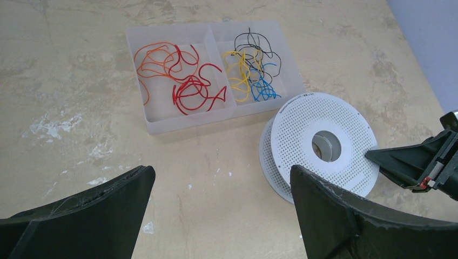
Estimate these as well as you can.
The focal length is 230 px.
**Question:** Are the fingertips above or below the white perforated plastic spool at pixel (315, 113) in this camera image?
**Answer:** Below.

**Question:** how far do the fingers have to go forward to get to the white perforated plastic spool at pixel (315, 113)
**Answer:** 22.0cm.

